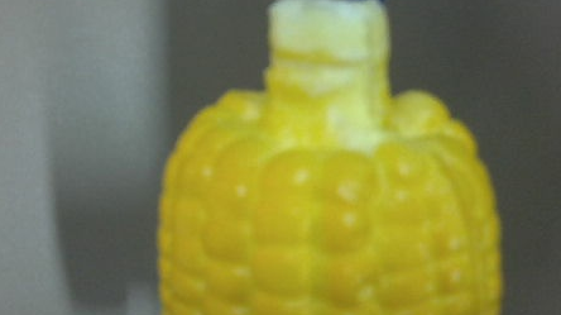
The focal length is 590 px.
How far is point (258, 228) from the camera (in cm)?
9.0
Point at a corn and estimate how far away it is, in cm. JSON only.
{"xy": [329, 224], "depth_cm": 8.9}
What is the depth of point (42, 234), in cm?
15.3
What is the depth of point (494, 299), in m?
0.101
